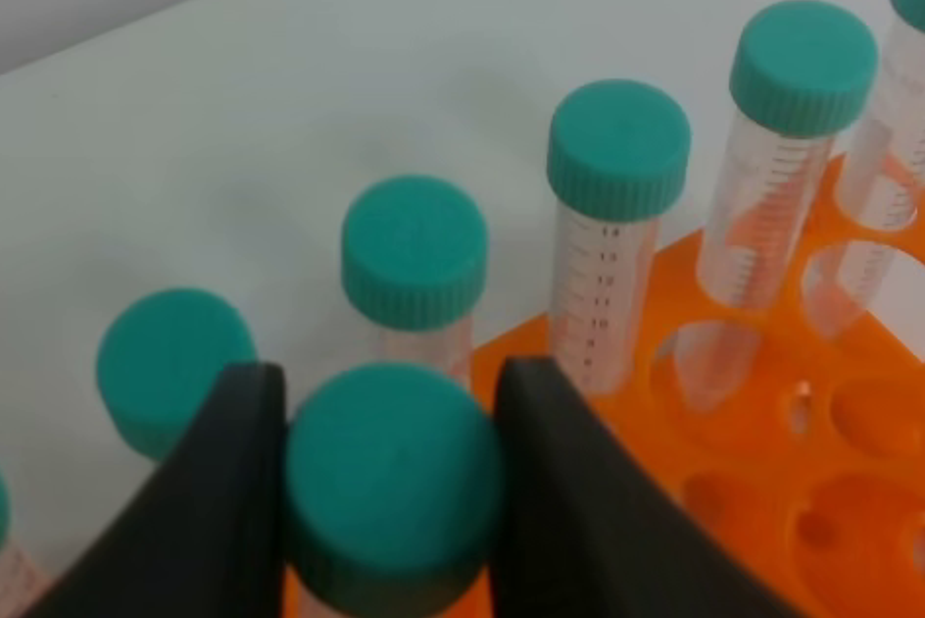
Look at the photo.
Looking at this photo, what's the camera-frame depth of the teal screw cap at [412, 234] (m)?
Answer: About 0.20 meters.
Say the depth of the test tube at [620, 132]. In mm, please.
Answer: About 208 millimeters.
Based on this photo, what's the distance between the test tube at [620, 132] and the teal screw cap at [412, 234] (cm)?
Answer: About 4 centimeters.
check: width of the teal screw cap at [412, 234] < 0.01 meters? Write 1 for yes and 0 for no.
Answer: 0
